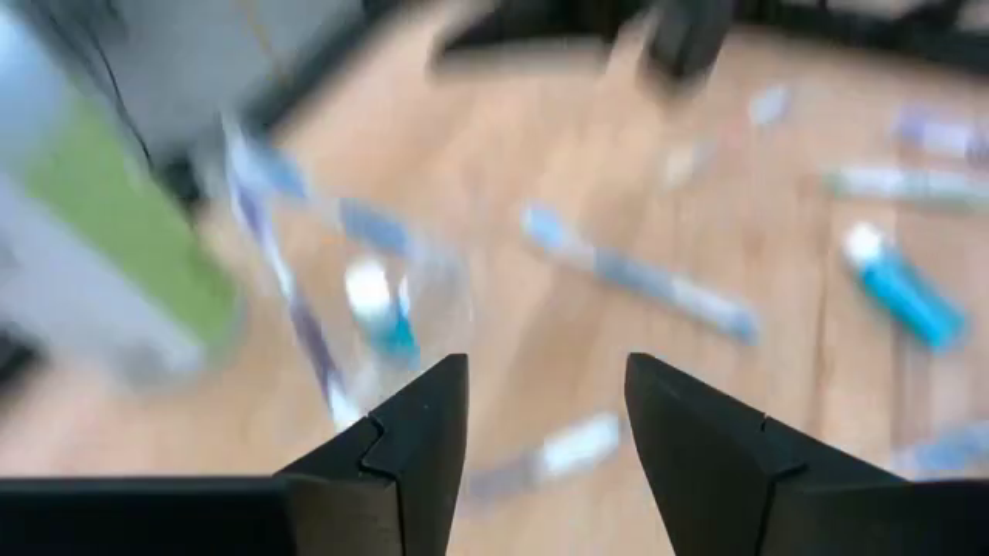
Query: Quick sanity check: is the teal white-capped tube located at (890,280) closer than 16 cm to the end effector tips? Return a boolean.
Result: false
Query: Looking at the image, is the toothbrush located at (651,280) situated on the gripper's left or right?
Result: right
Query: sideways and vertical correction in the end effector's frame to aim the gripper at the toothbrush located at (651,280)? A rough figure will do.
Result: 10 cm to the right, 7 cm down
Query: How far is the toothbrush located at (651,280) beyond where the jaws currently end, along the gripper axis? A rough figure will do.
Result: 25 cm
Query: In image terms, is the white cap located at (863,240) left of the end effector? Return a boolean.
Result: false
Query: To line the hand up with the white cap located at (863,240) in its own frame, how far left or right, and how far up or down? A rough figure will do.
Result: 26 cm to the right, 4 cm down
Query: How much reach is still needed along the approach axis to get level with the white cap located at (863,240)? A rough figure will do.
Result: 26 cm
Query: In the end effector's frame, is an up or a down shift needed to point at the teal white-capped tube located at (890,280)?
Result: down
